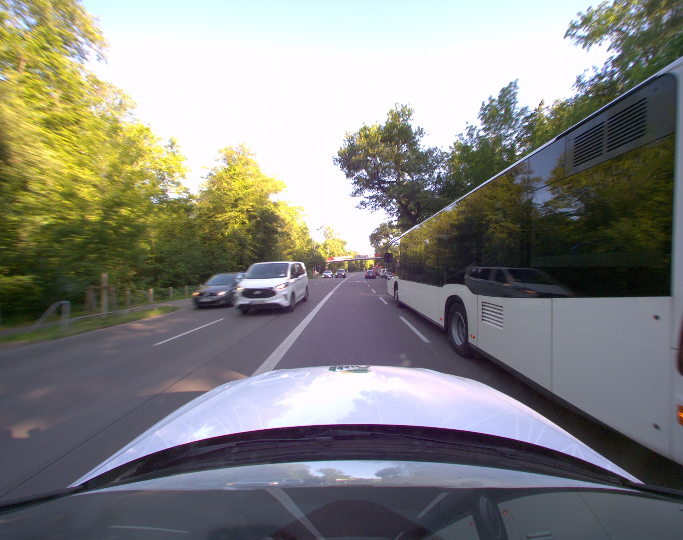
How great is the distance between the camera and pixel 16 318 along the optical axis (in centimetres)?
937

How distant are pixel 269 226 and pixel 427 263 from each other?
29.6m

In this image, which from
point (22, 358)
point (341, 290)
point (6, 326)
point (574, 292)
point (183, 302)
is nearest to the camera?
point (574, 292)

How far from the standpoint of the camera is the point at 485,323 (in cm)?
358

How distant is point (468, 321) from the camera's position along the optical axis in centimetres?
428

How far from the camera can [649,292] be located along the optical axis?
1626 mm

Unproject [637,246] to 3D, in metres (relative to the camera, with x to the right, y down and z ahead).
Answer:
(2.10, -0.16, 1.84)

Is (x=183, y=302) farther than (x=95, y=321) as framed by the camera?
Yes

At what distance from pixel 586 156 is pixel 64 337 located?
10585mm

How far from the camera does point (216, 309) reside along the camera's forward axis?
35.7 ft

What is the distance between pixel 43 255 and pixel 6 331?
11.6 ft

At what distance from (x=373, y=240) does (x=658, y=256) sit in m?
73.9

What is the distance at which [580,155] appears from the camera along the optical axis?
214cm

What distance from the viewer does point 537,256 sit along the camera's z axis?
2.80 meters

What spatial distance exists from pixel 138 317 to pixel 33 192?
18.2ft

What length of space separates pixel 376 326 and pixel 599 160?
5.58 metres

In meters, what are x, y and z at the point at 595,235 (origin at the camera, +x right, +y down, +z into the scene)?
(2.06, -0.27, 2.12)

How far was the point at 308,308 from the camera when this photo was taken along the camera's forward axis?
1035cm

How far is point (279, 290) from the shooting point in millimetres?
9534

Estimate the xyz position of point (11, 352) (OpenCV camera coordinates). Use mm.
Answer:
(-6979, 1731, 5336)

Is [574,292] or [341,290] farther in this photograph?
[341,290]

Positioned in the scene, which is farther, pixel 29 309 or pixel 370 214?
pixel 370 214

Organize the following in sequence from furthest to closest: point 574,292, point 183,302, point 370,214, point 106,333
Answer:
point 370,214, point 183,302, point 106,333, point 574,292
